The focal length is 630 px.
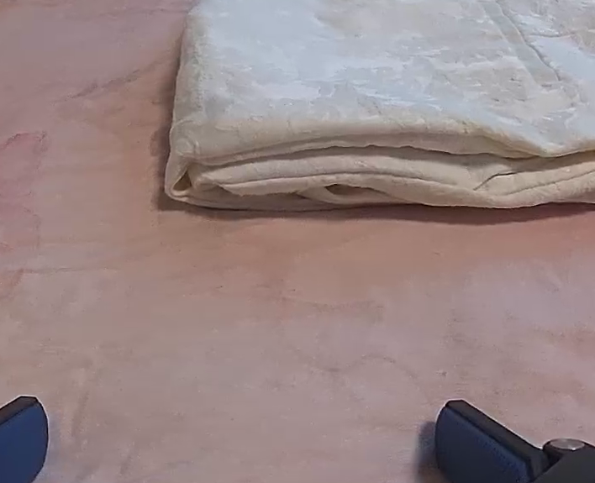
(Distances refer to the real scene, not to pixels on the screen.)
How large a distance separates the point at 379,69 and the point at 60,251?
0.518 ft

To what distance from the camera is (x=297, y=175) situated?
8.20 inches

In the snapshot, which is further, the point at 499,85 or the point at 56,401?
the point at 499,85

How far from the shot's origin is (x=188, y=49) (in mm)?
248

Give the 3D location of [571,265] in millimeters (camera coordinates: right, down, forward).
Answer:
(98, 8, 209)

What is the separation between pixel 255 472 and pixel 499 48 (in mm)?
244

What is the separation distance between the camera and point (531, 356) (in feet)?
0.569

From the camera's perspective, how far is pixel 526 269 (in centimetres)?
20.5

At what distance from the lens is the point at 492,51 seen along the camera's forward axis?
0.956 ft

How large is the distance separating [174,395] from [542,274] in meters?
0.128

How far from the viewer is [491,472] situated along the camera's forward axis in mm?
113

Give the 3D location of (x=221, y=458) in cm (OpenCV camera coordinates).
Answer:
(-1.8, 5.1, 14.2)

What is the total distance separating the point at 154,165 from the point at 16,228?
0.202 ft

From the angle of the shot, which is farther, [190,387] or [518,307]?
[518,307]

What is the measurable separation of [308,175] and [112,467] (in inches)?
4.48

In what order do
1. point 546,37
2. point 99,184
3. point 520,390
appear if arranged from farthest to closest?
1. point 546,37
2. point 99,184
3. point 520,390

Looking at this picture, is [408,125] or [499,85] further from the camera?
[499,85]

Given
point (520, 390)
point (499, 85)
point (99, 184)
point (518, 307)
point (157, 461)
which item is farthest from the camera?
point (499, 85)

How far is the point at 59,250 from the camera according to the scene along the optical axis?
0.648 ft

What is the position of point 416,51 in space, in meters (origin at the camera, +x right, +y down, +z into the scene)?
(0.059, -0.092, 0.294)

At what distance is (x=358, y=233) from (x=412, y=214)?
2.4 cm

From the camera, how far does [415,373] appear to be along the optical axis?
0.547 ft

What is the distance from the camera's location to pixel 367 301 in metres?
0.188
